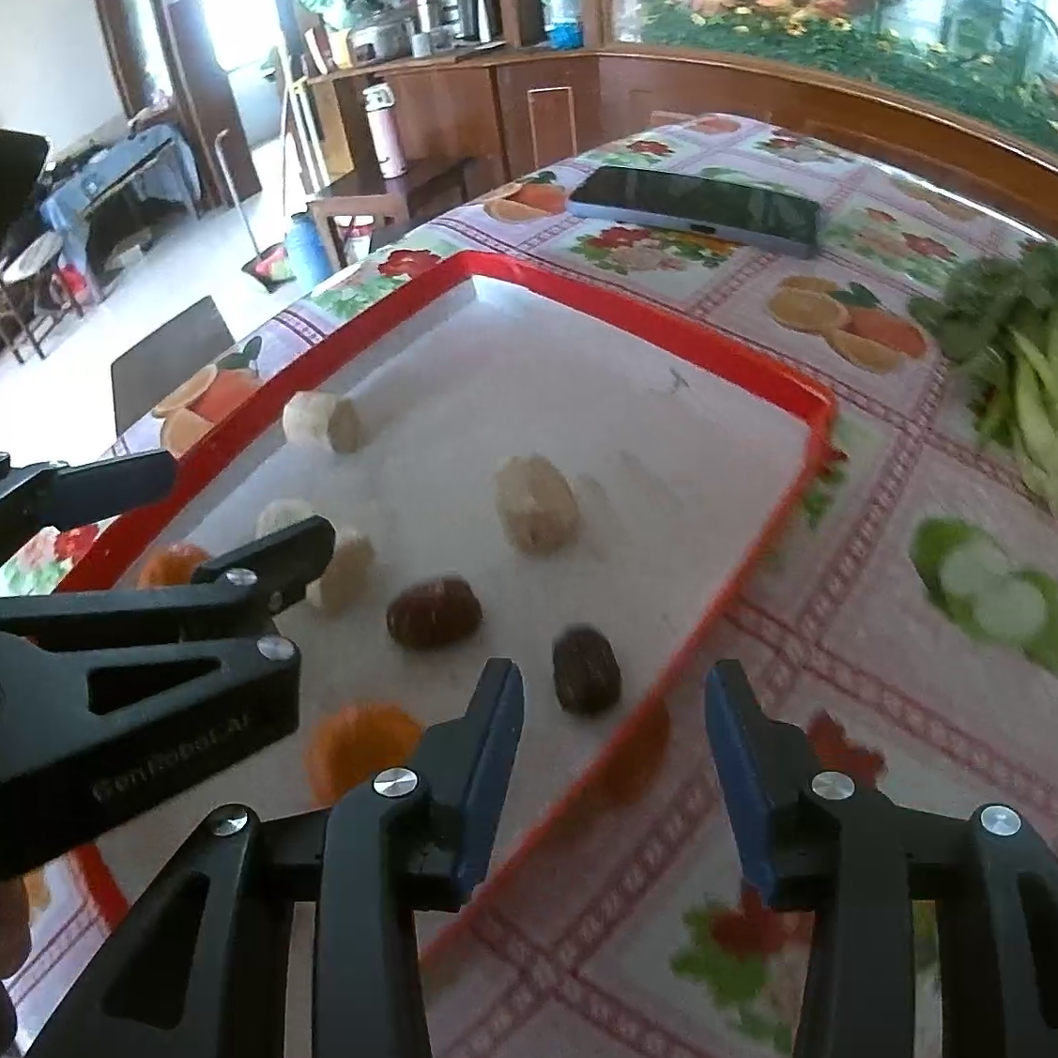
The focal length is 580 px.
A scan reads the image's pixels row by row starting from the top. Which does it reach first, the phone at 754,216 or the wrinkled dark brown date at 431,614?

the phone

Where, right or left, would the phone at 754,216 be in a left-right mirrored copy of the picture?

left

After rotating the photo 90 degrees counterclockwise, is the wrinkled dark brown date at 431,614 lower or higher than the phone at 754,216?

lower

